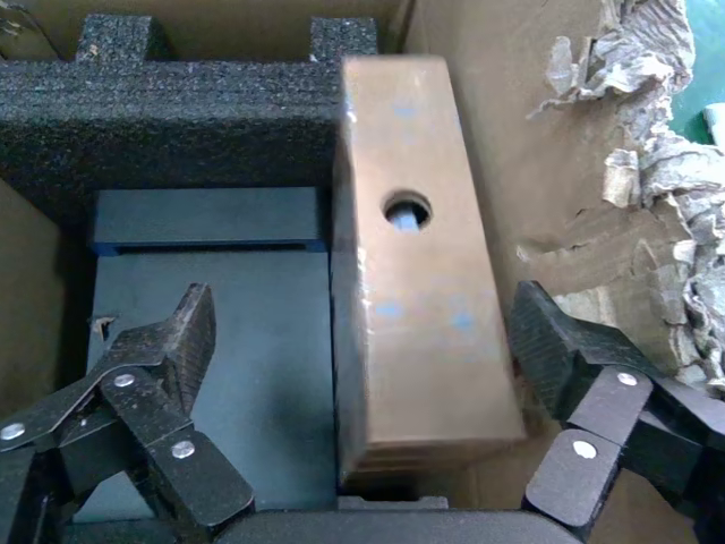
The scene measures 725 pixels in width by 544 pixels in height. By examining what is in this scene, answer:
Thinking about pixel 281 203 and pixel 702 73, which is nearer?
pixel 281 203

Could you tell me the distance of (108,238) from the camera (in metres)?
0.315

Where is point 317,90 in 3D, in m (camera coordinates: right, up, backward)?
(-0.025, 0.101, -0.274)

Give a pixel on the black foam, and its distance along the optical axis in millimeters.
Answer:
(156,113), 261 millimeters

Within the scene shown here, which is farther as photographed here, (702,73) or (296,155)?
(702,73)

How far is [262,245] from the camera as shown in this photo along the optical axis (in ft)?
1.121

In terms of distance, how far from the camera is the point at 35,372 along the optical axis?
33.6cm

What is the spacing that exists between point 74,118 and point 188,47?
0.307 feet

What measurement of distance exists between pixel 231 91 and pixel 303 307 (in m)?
0.146

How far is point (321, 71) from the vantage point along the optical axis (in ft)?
0.909

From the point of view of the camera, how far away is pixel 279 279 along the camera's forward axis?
1.121ft

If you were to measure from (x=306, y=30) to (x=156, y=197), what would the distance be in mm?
145

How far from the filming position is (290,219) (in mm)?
331

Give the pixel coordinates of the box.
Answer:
[418, 285]

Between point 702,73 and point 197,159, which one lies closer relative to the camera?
point 197,159

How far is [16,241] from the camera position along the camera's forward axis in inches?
12.47

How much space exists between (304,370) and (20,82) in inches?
9.31

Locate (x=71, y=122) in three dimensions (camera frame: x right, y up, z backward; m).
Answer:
(-0.157, 0.081, -0.258)

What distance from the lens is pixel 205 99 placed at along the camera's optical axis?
266 millimetres
